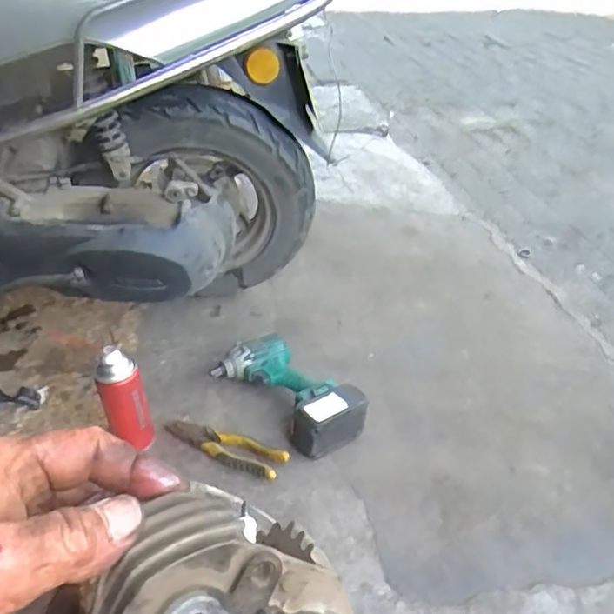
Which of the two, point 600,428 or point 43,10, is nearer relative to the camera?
point 43,10

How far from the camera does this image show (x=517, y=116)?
2336mm

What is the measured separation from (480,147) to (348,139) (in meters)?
0.492

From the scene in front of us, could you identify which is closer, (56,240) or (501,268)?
(56,240)

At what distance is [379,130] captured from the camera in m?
2.067

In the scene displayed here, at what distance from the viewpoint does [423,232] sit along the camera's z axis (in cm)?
149.1

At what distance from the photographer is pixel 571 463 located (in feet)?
3.019

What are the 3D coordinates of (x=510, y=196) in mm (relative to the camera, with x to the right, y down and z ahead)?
(612, -331, 1794)

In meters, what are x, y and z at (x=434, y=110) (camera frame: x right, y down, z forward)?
(0.512, -0.789, 2.396)

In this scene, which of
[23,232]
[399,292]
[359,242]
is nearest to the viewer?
[23,232]

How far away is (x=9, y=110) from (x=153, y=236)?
0.261 metres

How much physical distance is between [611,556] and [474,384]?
347mm

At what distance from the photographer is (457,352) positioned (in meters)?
1.125

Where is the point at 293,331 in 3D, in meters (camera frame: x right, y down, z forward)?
(-0.025, 0.046, 1.100)

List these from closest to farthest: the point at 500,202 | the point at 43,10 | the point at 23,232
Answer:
the point at 43,10
the point at 23,232
the point at 500,202

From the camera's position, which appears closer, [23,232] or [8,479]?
[8,479]

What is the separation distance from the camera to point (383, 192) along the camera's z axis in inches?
66.38

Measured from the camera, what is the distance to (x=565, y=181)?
1867 millimetres

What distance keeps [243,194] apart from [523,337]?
76.4 centimetres

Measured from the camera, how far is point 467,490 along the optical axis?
0.855 m

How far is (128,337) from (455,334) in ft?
2.042

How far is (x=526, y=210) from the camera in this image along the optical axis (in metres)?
1.727

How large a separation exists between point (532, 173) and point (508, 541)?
1.425 metres
